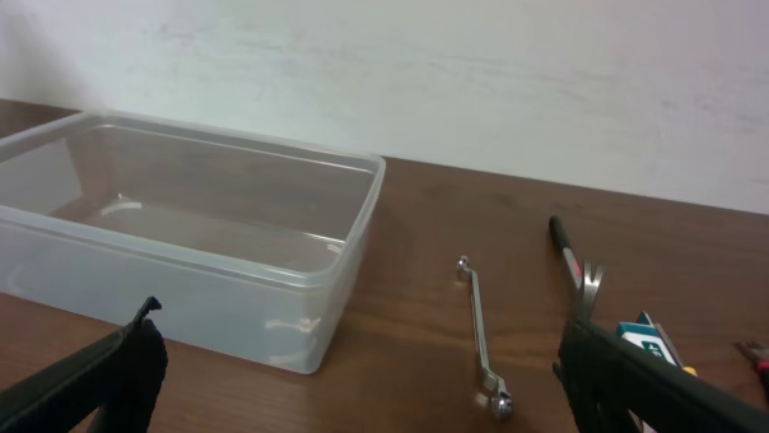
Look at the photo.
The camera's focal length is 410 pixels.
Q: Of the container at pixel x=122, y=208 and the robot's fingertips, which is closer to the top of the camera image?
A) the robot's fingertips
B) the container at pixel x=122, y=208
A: B
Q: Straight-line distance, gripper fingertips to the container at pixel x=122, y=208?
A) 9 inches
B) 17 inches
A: B
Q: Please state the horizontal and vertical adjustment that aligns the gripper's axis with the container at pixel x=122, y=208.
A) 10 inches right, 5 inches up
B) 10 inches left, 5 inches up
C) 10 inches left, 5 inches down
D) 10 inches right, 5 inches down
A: C
